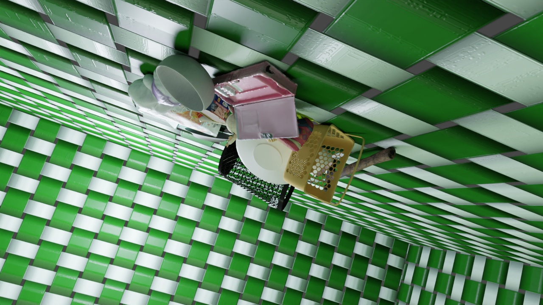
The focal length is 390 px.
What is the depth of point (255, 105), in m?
0.805
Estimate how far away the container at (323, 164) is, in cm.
98.7
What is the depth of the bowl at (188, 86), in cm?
84.2
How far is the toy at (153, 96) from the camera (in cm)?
103.5
